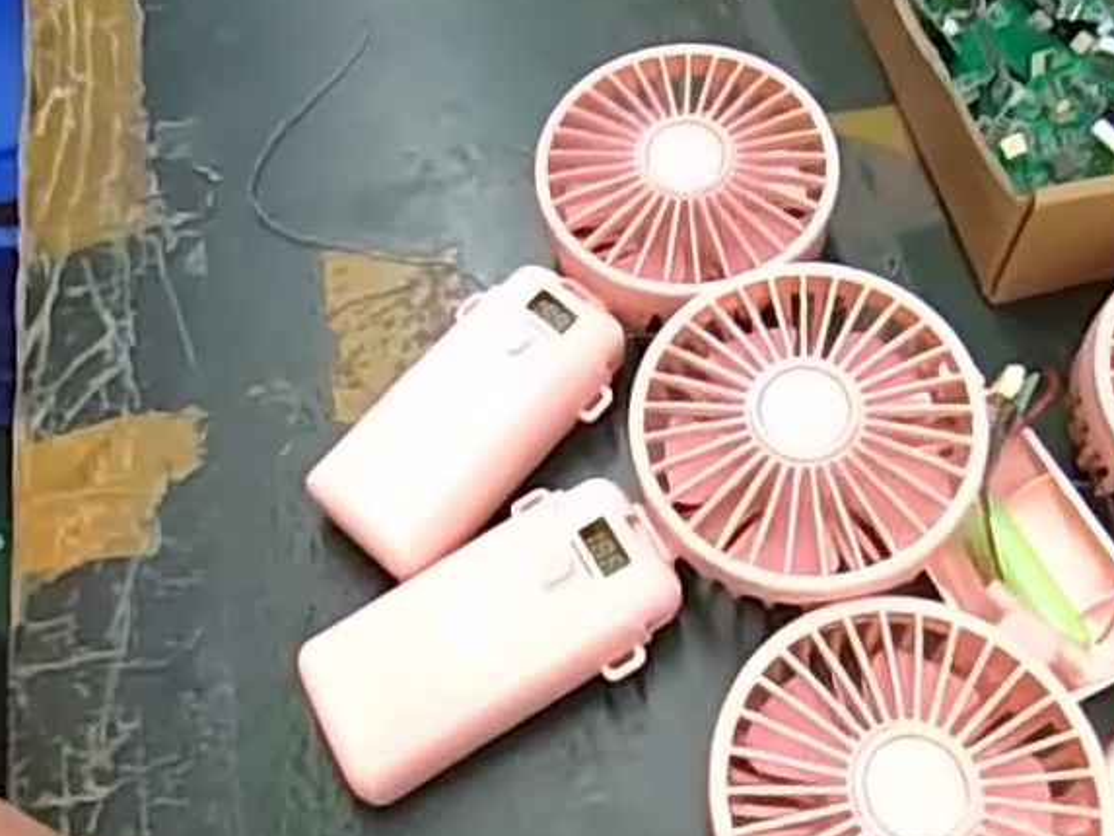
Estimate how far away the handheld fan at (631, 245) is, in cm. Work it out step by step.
Endpoints: (308, 494), (803, 87)
Physical size ≈ 18.7 cm
Size in the image = √((803 - 308)² + (494 - 87)²) = 641 px
Focal length ≈ 1240 px
Distance from the camera = focal length · physical size / size in the image = 1240 · 18.7 / 641 = 36.2 cm
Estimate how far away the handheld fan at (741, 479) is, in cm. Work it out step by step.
Endpoints: (298, 667), (981, 374)
Physical size ≈ 19.0 cm
Size in the image = √((981 - 298)² + (667 - 374)²) = 743 px
Distance from the camera = focal length · physical size / size in the image = 1240 · 19.0 / 743 = 31.7 cm
